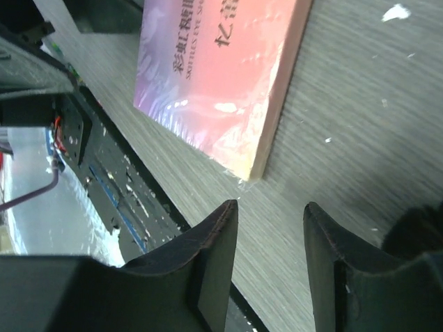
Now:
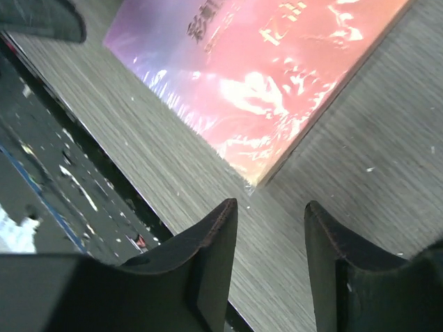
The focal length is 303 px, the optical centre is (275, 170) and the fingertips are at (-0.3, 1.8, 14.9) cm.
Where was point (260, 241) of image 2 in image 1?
[252, 229]
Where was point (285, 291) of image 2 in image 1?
[279, 278]
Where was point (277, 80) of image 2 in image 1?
[236, 77]
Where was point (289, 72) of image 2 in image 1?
[241, 67]
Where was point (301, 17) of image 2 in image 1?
[239, 13]
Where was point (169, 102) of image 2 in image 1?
[175, 131]
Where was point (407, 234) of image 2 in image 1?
[377, 206]
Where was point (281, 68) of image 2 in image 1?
[236, 65]
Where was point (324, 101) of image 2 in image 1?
[273, 83]
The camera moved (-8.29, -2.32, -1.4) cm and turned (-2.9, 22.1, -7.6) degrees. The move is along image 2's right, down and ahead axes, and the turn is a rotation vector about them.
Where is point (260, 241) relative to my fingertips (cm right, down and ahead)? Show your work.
In image 1: (252, 229)
Lens distortion: small
Corrected for the turn = (252, 229) rotated by (2.9, -22.1, 7.6) degrees = (118, 207)
Disparity in x = 118 − 260 = -142 px
Pixels from centre = 118 − 275 = -157 px
Depth = (focal length × move right − pixels from centre × move ahead) ÷ disparity = (303 × (-8.29) − (-157) × (-1.4)) ÷ (-142) = (-2511.87 − 219.8) ÷ (-142) = -2731.67 ÷ (-142) = 19.2 cm
Right of the camera = (x − centre x) × depth ÷ focal length = (260 − 275) × 19.2 ÷ 303 = -1.0 cm
Down from the camera = (y − centre y) × depth ÷ focal length = (241 − 170) × 19.2 ÷ 303 = 4.5 cm
Offset = (right, down, depth) − fingertips = (-1.0, 4.5, 19.2) − (-0.3, 1.8, 14.9) = (-0.7, 2.7, 4.3) cm
Between the fingers? no
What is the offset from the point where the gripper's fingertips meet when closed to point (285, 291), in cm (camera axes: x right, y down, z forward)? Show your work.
In image 1: (279, 278)
Lens distortion: small
Corrected for the turn = (279, 278) rotated by (2.9, -22.1, 7.6) degrees = (143, 260)
Disparity in x = 143 − 285 = -142 px
Pixels from centre = 143 − 275 = -132 px
Depth = (focal length × move right − pixels from centre × move ahead) ÷ disparity = (303 × (-8.29) − (-132) × (-1.4)) ÷ (-142) = (-2511.87 − 184.8) ÷ (-142) = -2696.67 ÷ (-142) = 19.0 cm
Right of the camera = (x − centre x) × depth ÷ focal length = (285 − 275) × 19.0 ÷ 303 = 0.6 cm
Down from the camera = (y − centre y) × depth ÷ focal length = (291 − 170) × 19.0 ÷ 303 = 7.6 cm
Offset = (right, down, depth) − fingertips = (0.6, 7.6, 19.0) − (-0.3, 1.8, 14.9) = (0.9, 5.8, 4.1) cm
Between the fingers? no
